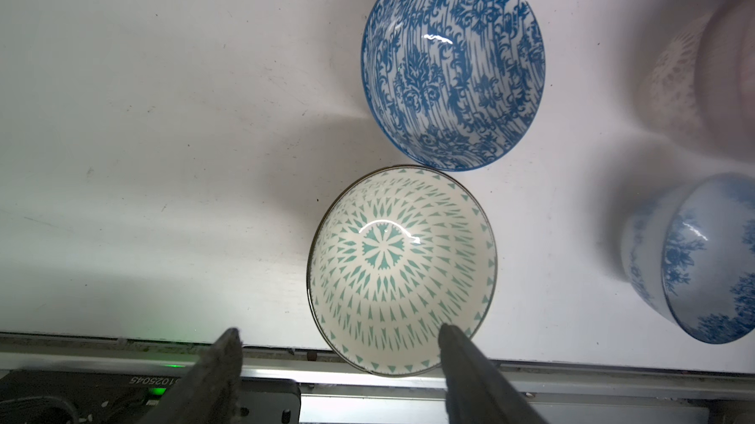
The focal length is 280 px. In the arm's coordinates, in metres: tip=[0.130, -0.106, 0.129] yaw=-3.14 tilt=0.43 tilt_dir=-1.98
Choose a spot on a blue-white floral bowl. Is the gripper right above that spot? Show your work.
Blue-white floral bowl: at (454, 61)
Spot straight below the gripper: (323, 263)
Gap right in the picture ≈ 0.104 m
Gap up in the picture ≈ 0.124 m
Picture right, in the arm's axes = (cos(yaw), sin(yaw)) = (cos(-3.14), sin(-3.14)) = (-1.000, -0.002)
Picture up, in the arm's axes = (-sin(yaw), cos(yaw)) = (0.002, -1.000)
Move = gap right × picture right + gap up × picture up = 0.104 × (-1.000, -0.002) + 0.124 × (0.002, -1.000) = (-0.104, -0.124) m
New position = tip + move = (0.130, -0.106) + (-0.104, -0.124) = (0.026, -0.230) m
Distance to move = √((-0.104)² + (-0.124)²) = 0.162 m
Lined up (within 0.02 m)? 0.162 ≥ 0.02, so no
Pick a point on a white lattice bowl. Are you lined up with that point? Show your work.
White lattice bowl: at (401, 268)
Spot straight below the gripper: (323, 263)
Gap right in the picture ≈ 0.065 m
Gap up in the picture ≈ -0.024 m
Picture right, in the arm's axes = (cos(yaw), sin(yaw)) = (cos(-3.14), sin(-3.14)) = (-1.000, -0.002)
Picture up, in the arm's axes = (-sin(yaw), cos(yaw)) = (0.002, -1.000)
Move = gap right × picture right + gap up × picture up = 0.065 × (-1.000, -0.002) + (-0.024) × (0.002, -1.000) = (-0.065, 0.024) m
New position = tip + move = (0.130, -0.106) + (-0.065, 0.024) = (0.065, -0.082) m
Distance to move = √((-0.065)² + 0.024²) = 0.069 m
Lined up (within 0.02 m)? 0.069 ≥ 0.02, so no
